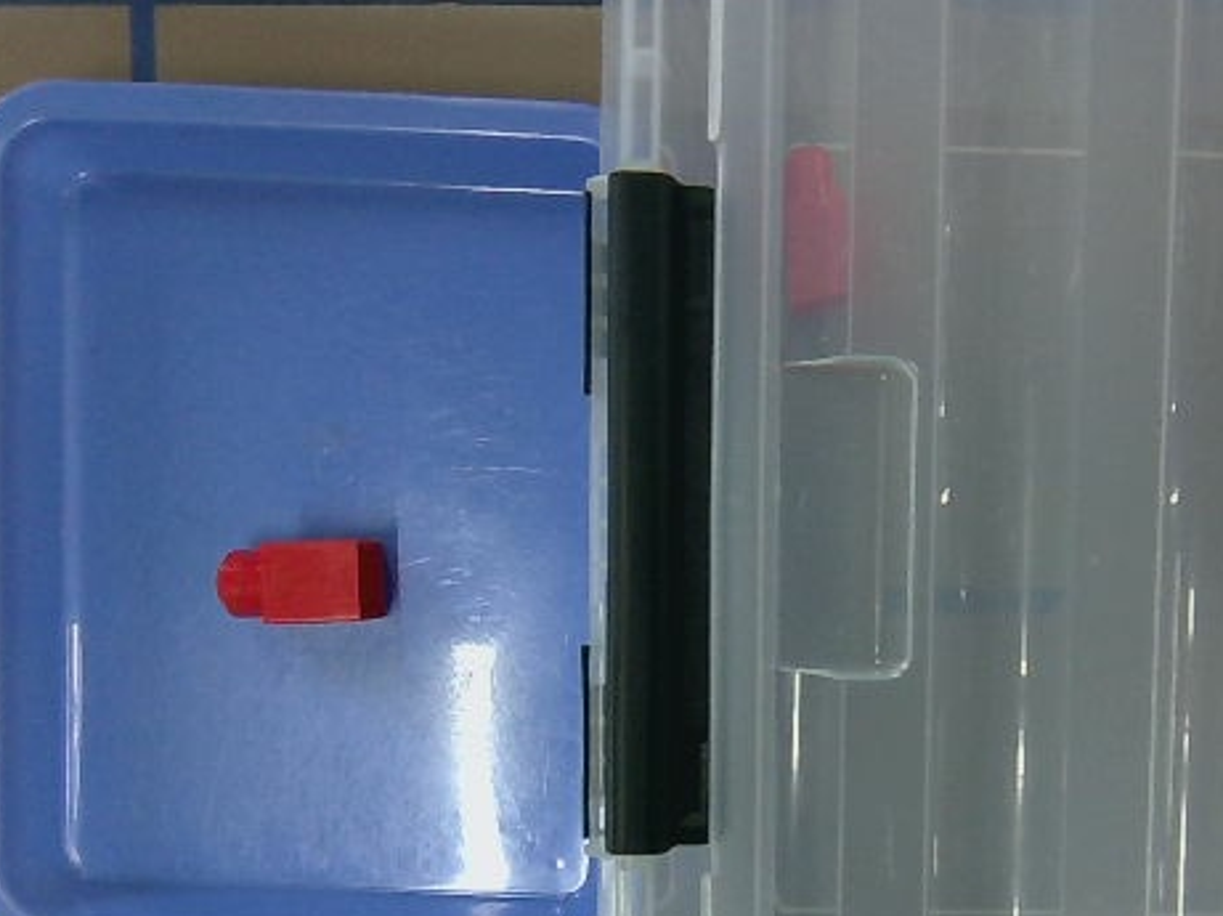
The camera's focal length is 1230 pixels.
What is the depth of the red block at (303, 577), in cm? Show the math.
Real size ~ 3.0 cm
Edge pixels: (303, 542), (303, 622)
Apparent size = 622 - 542 = 80 px
Distance = focal length * real size / apparent size = 1230 * 3.0 / 80 = 46.1 cm
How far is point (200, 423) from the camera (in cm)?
49.1
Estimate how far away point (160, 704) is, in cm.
49.7
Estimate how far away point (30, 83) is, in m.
0.484
